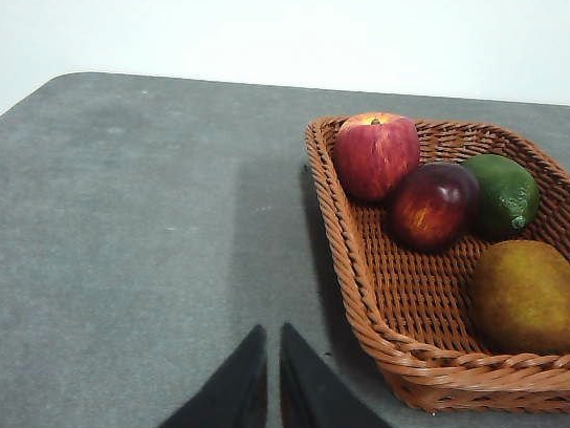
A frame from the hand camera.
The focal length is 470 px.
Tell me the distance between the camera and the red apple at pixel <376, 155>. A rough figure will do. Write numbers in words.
thirty-seven centimetres

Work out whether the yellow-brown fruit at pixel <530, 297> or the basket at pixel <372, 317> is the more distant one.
the yellow-brown fruit

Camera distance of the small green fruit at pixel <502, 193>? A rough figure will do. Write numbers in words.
thirty-five centimetres

